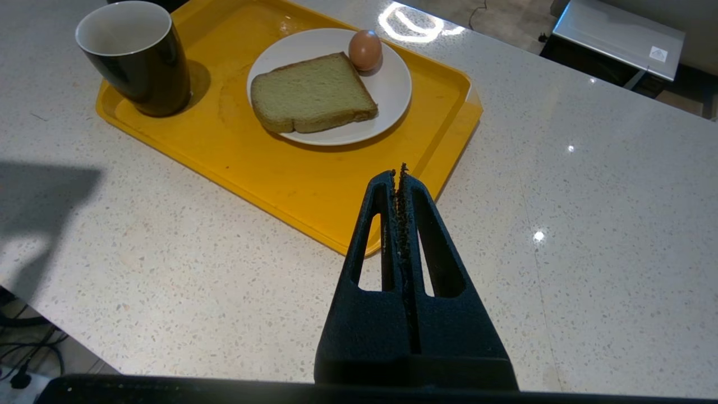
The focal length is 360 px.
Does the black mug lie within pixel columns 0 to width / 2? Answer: Yes
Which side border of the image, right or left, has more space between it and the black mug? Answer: Right
